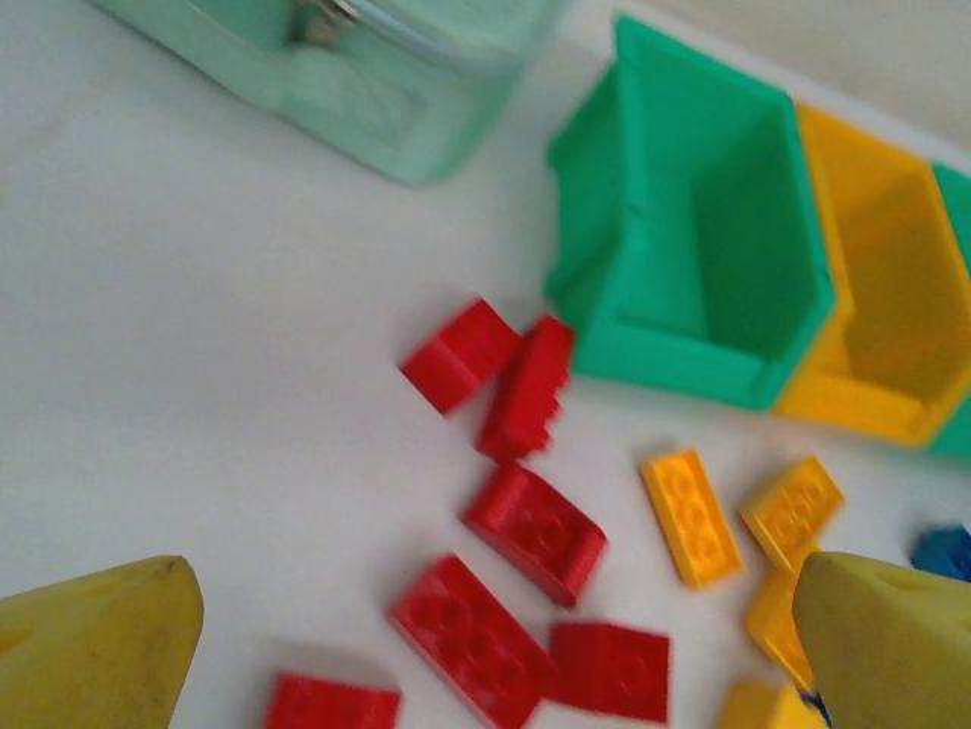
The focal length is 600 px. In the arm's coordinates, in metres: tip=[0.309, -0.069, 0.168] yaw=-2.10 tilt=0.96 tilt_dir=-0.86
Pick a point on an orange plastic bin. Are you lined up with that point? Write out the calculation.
Orange plastic bin: pixel (885, 372)
Spot straight below the gripper: (324, 619)
Offset right in the image ~ 0.327 m
Offset up in the image ~ 0.142 m
Image right, in the arm's axes = (cos(yaw), sin(yaw)) = (cos(-2.10), sin(-2.10)) = (-0.505, -0.863)
Image up, in the arm's axes = (-sin(yaw), cos(yaw)) = (0.863, -0.505)
Move = offset right * image right + offset up * image up = 0.327 * (-0.505, -0.863) + 0.142 * (0.863, -0.505) = (-0.043, -0.354) m
New position = tip + move = (0.309, -0.069) + (-0.043, -0.354) = (0.266, -0.423) m
Distance to move = sqrt((-0.043)**2 + (-0.354)**2) = 0.357 m
Lined up (within 0.02 m)? 0.357 >= 0.02, so no
